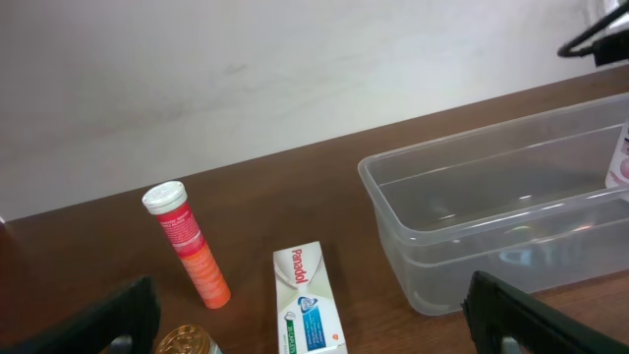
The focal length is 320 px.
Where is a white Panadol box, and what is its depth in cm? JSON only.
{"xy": [309, 323], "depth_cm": 25.5}
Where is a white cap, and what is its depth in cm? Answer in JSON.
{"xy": [164, 197], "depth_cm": 25.3}
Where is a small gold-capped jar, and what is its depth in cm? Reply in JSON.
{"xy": [187, 340], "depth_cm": 23.2}
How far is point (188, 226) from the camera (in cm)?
27.2
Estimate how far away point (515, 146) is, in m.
0.329
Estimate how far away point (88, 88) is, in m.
0.531
